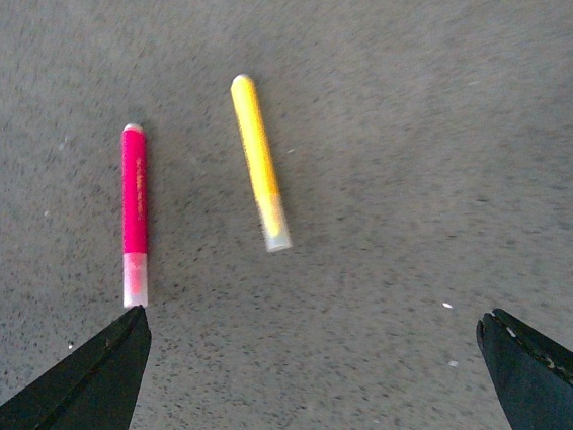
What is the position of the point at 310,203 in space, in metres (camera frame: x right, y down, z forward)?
(0.017, -0.008, 0.285)

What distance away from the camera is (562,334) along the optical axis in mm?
240

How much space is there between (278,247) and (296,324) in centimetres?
5.3

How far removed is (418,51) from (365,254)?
0.167 m

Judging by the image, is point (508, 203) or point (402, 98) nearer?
point (508, 203)

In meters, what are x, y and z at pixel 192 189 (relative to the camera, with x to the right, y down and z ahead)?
(-0.070, -0.019, 0.300)

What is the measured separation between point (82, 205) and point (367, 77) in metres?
0.242

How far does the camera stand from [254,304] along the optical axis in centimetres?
26.7

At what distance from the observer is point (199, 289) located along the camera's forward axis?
0.274 metres

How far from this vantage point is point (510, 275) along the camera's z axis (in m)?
0.255

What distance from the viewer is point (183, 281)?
0.278 metres

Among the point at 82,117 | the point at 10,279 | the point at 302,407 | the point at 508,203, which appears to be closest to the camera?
the point at 302,407

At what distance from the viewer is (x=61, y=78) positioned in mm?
352

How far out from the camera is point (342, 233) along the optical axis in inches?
10.85

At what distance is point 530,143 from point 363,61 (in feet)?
0.439

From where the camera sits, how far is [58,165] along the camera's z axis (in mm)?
323

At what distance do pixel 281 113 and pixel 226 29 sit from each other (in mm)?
100

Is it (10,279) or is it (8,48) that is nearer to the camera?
(10,279)

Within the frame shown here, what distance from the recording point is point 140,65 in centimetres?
34.6

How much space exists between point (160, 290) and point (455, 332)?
0.640ft

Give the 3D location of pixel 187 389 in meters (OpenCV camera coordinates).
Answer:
(-0.064, 0.113, 0.254)

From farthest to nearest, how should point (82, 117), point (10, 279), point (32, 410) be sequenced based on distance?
point (82, 117) → point (10, 279) → point (32, 410)

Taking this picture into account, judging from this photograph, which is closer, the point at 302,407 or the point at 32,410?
the point at 32,410
